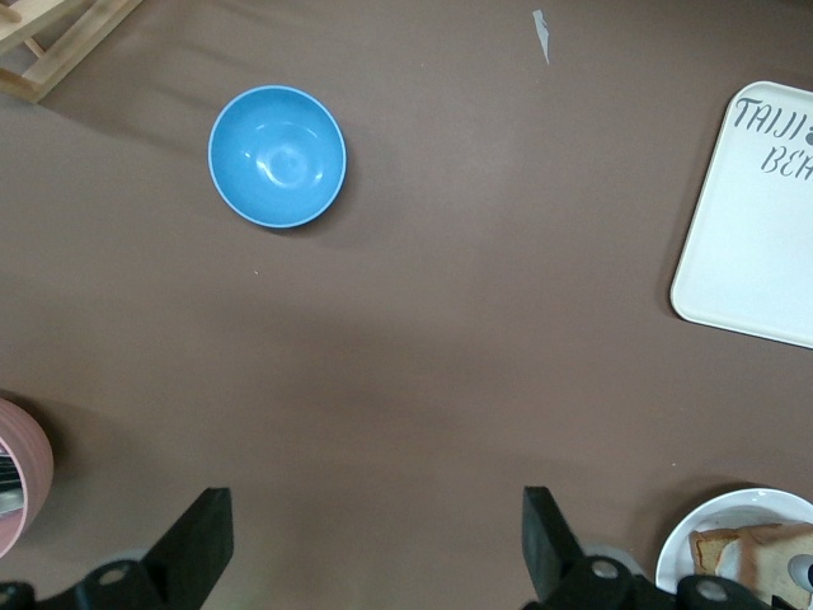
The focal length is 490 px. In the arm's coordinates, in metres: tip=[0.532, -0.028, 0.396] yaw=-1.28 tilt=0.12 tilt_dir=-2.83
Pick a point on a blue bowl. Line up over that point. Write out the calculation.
Blue bowl: pixel (277, 153)
Going straight down, the gripper lands at: (400, 292)
Offset right in the picture ≈ -0.124 m
Offset up in the picture ≈ 0.153 m
Picture right, in the arm's axes = (cos(yaw), sin(yaw)) = (cos(-1.28), sin(-1.28)) = (0.287, -0.958)
Picture up, in the arm's axes = (-sin(yaw), cos(yaw)) = (0.958, 0.287)
Move = offset right × picture right + offset up × picture up = -0.124 × (0.287, -0.958) + 0.153 × (0.958, 0.287) = (0.111, 0.163) m
Target = tip + move = (0.532, -0.028) + (0.111, 0.163) = (0.643, 0.135) m
Distance to move = √(0.111² + 0.163²) = 0.197 m
Already lined up (within 0.02 m)? 0.197 ≥ 0.02, so no
